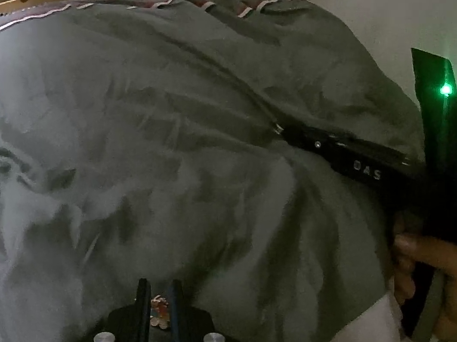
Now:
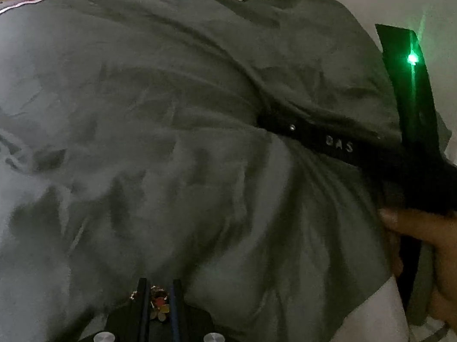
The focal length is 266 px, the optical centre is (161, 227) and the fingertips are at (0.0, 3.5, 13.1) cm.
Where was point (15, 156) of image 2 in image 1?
[26, 174]
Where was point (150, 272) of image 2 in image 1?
[157, 282]
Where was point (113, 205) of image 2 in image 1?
[123, 222]
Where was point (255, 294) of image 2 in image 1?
[256, 307]
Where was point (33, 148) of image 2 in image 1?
[44, 166]
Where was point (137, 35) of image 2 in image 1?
[142, 54]
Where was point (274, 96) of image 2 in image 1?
[283, 114]
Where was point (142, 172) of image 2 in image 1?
[149, 191]
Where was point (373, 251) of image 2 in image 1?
[371, 268]
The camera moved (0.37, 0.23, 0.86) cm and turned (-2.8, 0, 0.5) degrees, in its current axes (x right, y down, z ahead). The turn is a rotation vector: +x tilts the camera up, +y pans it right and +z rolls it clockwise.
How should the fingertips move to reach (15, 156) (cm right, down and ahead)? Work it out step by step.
Same point in image 1: (26, 174)
Lens distortion: too large to triangulate
Estimated depth ≈ 14.0 cm
Right of the camera ≈ -8.9 cm
Down from the camera ≈ -4.3 cm
Offset = (right, down, depth) - fingertips = (-8.9, -4.3, 14.0) - (0.0, 3.5, 13.1) = (-8.9, -7.8, 0.9) cm
If I closed now, would that point be between the fingertips? no
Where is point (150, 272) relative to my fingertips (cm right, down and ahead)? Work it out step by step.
Same point in image 1: (157, 282)
Lens distortion: small
Without the rotation = (157, 282) rotated by (2.8, 0, -0.5) degrees = (157, 269)
Disparity in x = 157 - 150 = 7 px, too small to triangulate
Estimated depth ≈ 12.7 cm
Right of the camera = (x - centre x) * depth / focal length = (150 - 161) * 12.7 / 266 = -0.5 cm
Down from the camera = (y - centre y) * depth / focal length = (272 - 227) * 12.7 / 266 = 2.1 cm
Offset = (right, down, depth) - fingertips = (-0.5, 2.1, 12.7) - (0.0, 3.5, 13.1) = (-0.5, -1.4, -0.4) cm
If I closed now, would that point be between the fingertips? maybe
